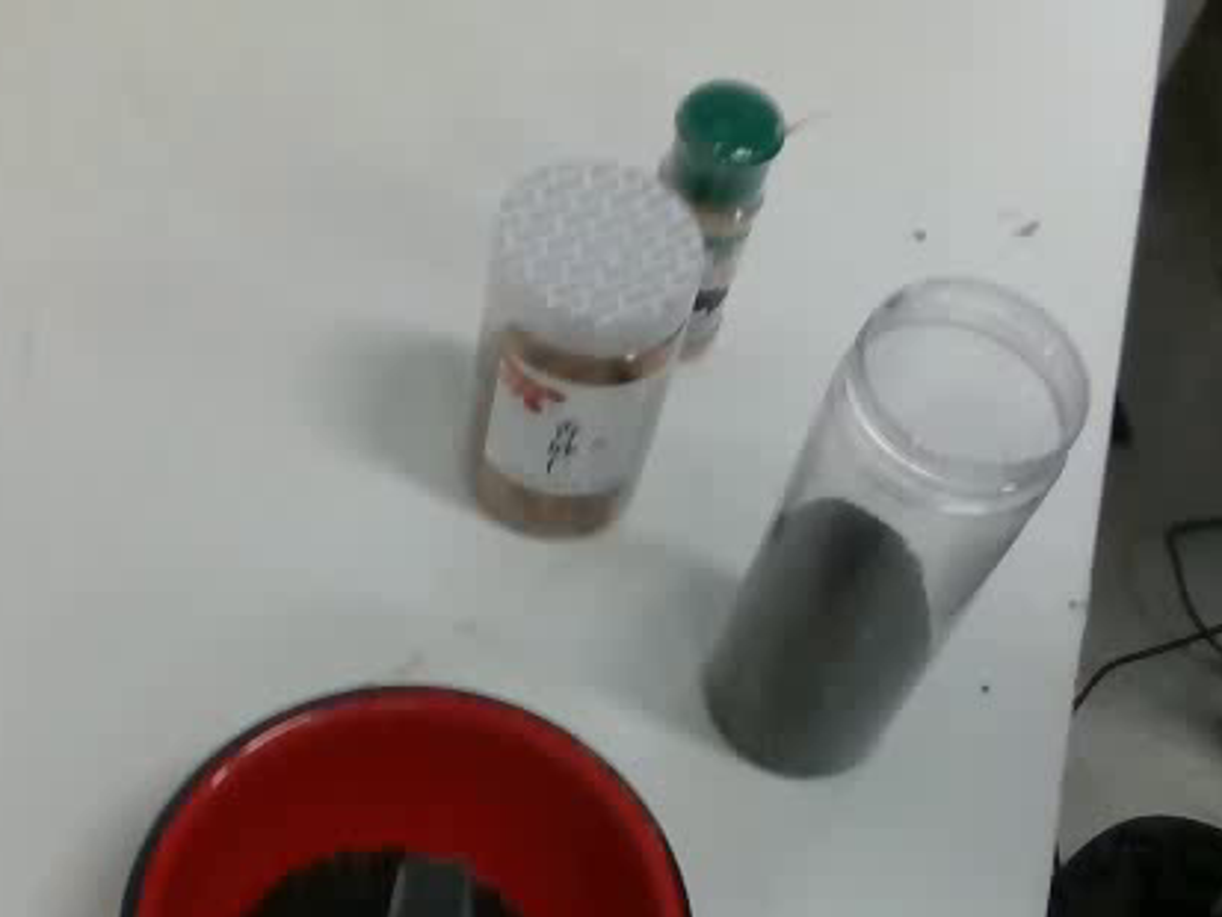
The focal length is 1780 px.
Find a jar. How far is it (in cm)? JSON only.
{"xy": [593, 244], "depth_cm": 53.3}
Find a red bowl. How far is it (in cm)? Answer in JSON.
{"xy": [430, 770], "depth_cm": 53.5}
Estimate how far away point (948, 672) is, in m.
0.622
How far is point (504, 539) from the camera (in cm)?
62.0
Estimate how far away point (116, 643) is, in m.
0.580
